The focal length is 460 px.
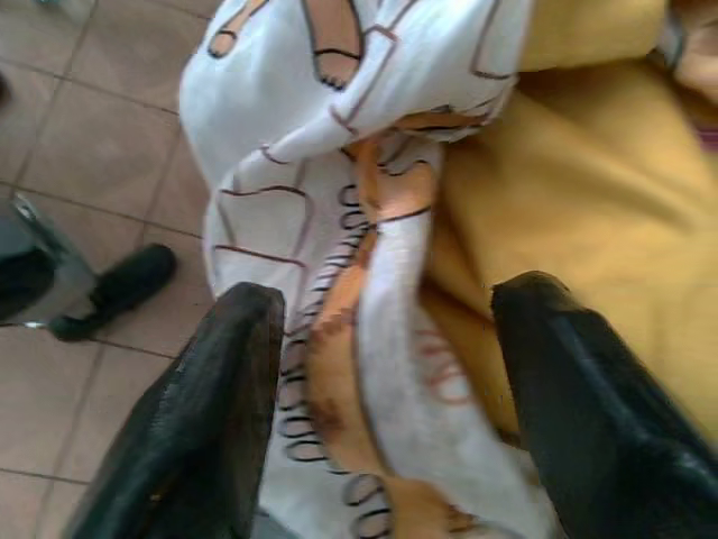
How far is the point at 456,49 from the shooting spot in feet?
0.260

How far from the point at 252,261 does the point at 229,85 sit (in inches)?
1.84

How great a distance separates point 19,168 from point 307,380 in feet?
2.633

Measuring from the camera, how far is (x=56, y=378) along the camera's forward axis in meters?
0.638

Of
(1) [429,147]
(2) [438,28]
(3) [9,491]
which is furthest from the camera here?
(3) [9,491]

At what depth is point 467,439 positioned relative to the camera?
0.088m

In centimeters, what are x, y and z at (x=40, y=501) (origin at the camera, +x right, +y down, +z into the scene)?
(-43.7, 32.4, 61.0)

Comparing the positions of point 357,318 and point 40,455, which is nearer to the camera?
point 357,318

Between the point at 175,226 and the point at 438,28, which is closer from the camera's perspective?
the point at 438,28

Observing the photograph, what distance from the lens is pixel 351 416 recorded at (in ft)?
0.318

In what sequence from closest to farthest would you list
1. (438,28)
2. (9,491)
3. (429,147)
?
(438,28)
(429,147)
(9,491)

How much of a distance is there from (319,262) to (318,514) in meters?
0.062

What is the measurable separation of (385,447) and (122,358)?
26.73 inches

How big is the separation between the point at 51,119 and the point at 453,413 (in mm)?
855

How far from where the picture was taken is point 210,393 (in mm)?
62

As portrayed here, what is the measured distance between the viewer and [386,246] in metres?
0.098

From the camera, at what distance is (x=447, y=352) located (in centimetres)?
9.5

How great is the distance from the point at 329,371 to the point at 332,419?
0.035 ft

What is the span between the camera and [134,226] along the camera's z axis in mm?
706

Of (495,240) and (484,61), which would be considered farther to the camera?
(495,240)

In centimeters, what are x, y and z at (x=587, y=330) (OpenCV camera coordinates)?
(3.6, 1.1, 7.1)

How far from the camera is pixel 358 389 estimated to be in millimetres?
95

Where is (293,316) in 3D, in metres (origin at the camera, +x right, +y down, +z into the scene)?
(-0.017, 0.013, 0.117)
